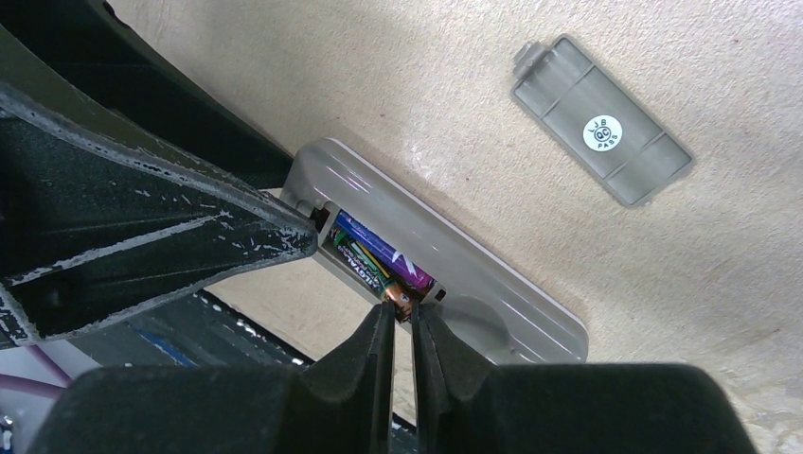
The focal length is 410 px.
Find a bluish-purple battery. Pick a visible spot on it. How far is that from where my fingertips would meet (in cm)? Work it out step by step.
Where the fingertips would meet: at (403, 305), depth ≈ 14.8 cm
Bluish-purple battery: at (417, 278), depth ≈ 15.3 cm
Forward = object depth − fingertip depth = 15.3 − 14.8 = 0.5 cm
Right of the fingertips ≈ 0.5 cm
Down from the fingertips ≈ -0.9 cm
Total distance = √(forward² + right² + down²) = √(0.5² + 0.5² + (-0.9)²) = 1.1 cm
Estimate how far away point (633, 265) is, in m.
0.142
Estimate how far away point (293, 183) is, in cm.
16.2
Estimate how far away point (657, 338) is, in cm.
14.9
